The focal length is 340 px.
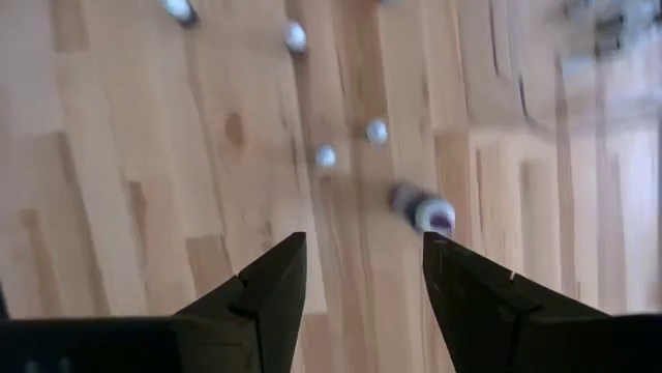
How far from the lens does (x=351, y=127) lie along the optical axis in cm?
33.3

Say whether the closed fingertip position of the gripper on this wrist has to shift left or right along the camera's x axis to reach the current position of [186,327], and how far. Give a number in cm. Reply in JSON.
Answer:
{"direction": "left", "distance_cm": 2.7}

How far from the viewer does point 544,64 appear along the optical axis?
0.341 metres

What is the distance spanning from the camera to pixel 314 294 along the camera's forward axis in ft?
1.152

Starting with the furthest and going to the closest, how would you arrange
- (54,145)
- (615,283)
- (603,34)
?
(615,283) → (603,34) → (54,145)

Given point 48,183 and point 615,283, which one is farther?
point 615,283

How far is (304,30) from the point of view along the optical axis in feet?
1.042

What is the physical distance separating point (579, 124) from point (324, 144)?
273 mm

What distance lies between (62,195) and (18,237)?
60 mm

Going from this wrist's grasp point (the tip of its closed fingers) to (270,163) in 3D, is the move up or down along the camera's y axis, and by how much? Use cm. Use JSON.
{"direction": "up", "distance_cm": 4.3}

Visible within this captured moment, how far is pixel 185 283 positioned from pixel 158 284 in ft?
0.087

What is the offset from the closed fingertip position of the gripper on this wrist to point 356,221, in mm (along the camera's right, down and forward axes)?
(13, 16, 236)

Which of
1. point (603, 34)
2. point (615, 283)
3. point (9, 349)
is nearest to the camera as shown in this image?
point (9, 349)

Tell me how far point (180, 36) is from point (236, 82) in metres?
0.065

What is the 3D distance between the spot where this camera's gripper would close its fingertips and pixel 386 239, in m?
0.248

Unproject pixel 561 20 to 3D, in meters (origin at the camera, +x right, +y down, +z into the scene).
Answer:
(0.232, -0.170, 0.337)

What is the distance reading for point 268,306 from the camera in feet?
0.213

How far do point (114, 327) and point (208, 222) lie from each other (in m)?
0.315

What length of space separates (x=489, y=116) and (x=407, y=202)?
13.7cm

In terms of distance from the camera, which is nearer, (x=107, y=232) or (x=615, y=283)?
(x=107, y=232)

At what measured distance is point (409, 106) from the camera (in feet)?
1.099

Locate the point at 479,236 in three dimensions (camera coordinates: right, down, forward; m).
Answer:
(0.157, 0.053, 0.358)

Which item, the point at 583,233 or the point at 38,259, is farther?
the point at 583,233

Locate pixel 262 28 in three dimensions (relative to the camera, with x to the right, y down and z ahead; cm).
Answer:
(-6.7, -15.0, 31.4)

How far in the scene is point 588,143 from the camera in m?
0.356

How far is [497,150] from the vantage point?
1.142 feet

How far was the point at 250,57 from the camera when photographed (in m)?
0.317
